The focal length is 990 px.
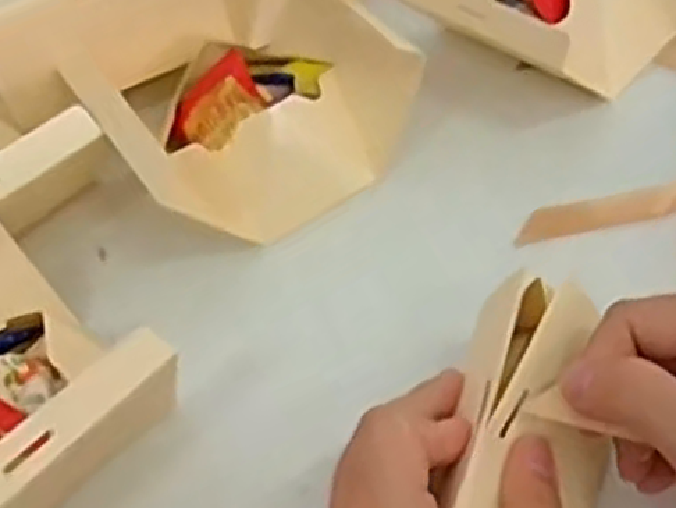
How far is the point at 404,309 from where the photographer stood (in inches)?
19.06

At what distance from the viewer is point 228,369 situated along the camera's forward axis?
47.6cm

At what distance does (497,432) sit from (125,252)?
0.254 m

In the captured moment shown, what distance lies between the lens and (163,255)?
0.539 metres

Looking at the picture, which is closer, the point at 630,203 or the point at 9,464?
the point at 9,464

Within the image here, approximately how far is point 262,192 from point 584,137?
18.0 centimetres

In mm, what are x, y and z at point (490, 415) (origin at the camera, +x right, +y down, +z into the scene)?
(57, 61, 368)

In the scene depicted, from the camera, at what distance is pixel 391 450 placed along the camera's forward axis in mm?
333

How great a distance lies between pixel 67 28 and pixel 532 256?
265 millimetres

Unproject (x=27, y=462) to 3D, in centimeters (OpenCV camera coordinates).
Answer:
(-11.2, 7.6, 38.5)

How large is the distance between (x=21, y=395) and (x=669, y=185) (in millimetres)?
323

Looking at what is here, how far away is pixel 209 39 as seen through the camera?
559 millimetres

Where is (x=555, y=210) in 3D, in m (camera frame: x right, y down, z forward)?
(0.113, -0.023, 0.506)

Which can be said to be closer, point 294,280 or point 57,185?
point 294,280

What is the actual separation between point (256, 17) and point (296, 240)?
169 mm

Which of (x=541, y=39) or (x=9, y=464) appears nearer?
(x=9, y=464)

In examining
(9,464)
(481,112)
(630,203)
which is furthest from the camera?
(481,112)

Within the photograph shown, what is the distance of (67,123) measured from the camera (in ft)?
1.655

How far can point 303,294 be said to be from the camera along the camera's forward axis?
1.630 ft

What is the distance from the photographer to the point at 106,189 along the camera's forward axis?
574mm

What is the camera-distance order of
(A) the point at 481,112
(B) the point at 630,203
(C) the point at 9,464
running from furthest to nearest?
(A) the point at 481,112 → (B) the point at 630,203 → (C) the point at 9,464

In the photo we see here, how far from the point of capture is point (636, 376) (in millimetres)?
331

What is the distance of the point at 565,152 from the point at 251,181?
170mm
